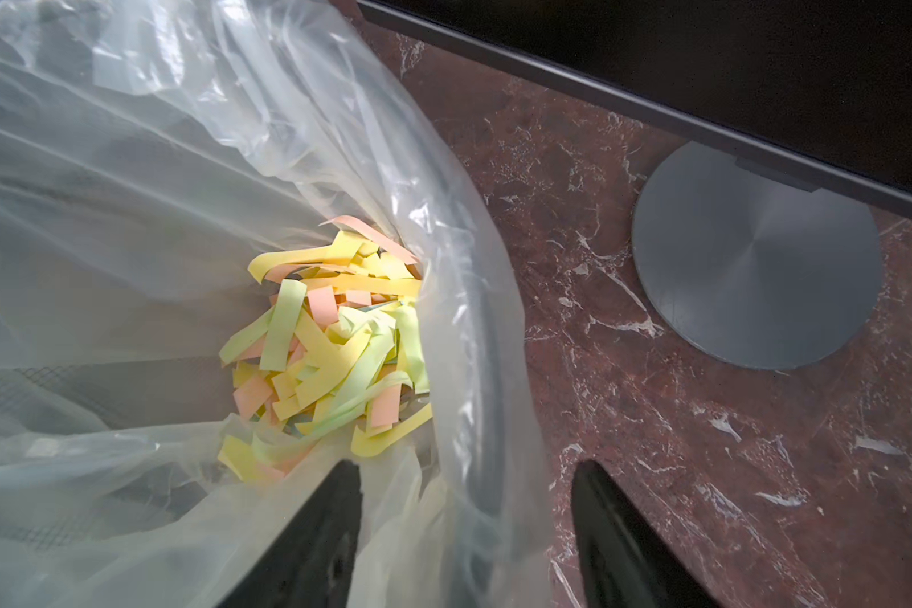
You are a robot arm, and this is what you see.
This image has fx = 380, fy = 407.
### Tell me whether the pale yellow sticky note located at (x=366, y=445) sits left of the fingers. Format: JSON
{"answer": true}

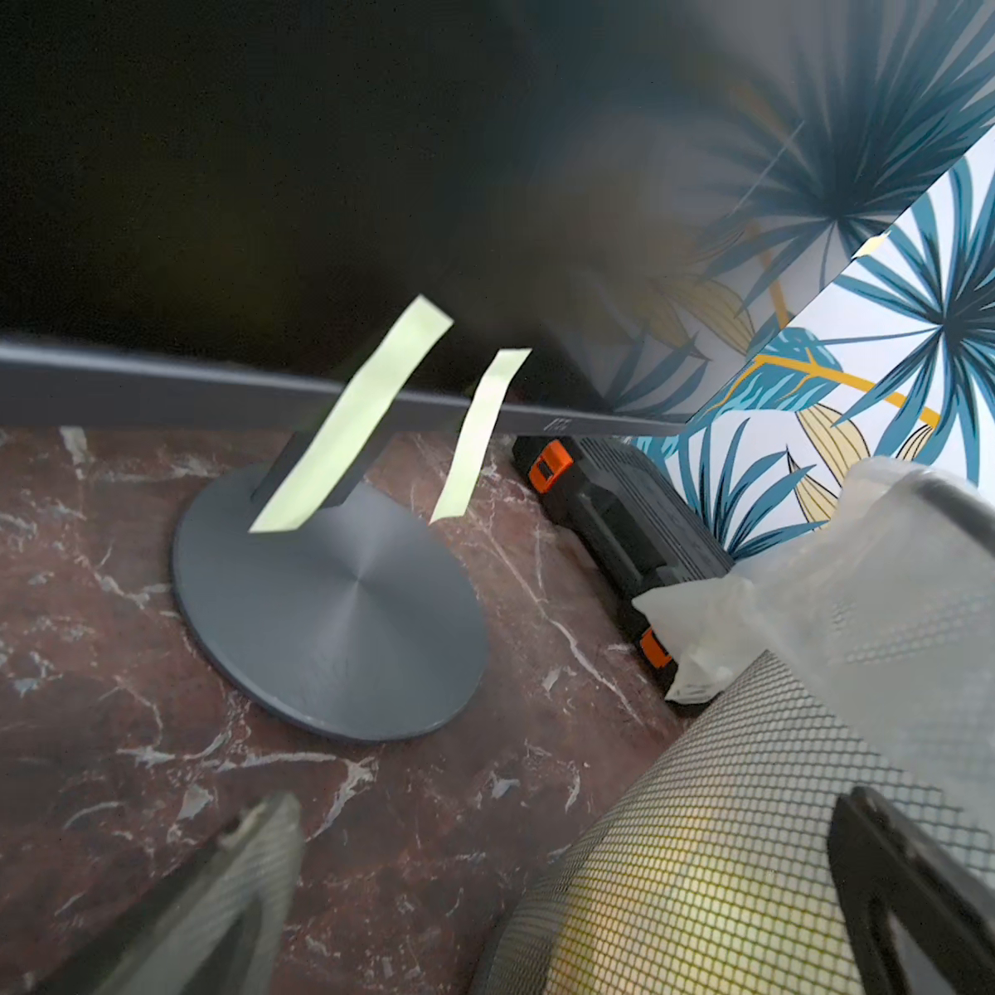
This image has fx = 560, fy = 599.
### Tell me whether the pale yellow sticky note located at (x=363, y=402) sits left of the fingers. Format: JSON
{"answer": true}

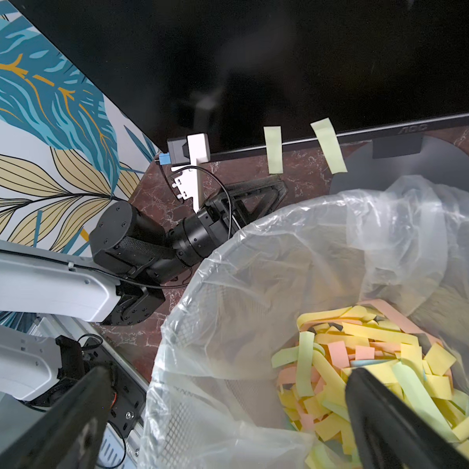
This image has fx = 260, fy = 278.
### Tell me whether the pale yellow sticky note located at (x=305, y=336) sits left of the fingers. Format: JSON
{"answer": false}

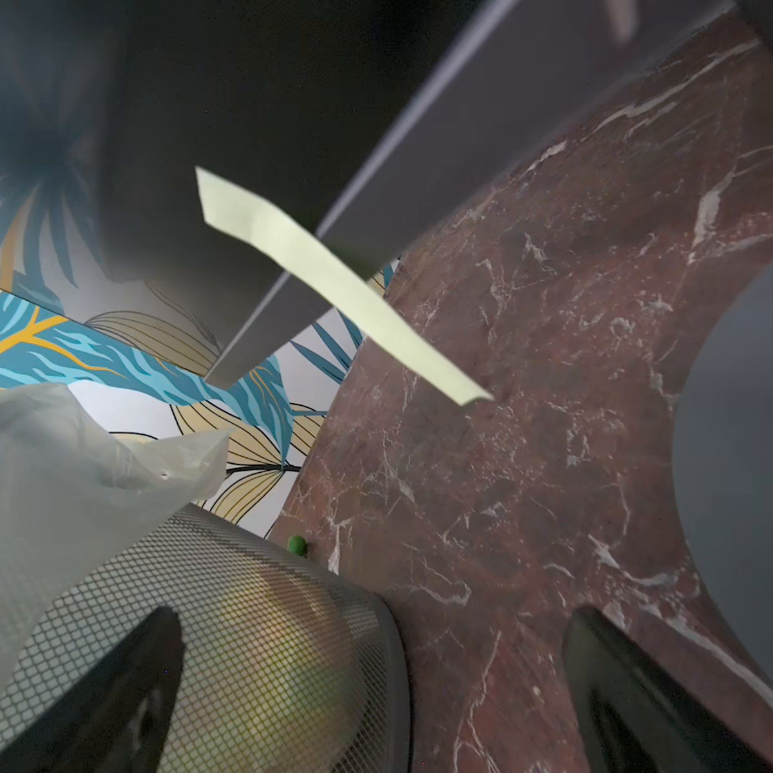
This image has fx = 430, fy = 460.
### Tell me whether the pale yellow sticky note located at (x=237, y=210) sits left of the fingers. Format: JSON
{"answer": true}

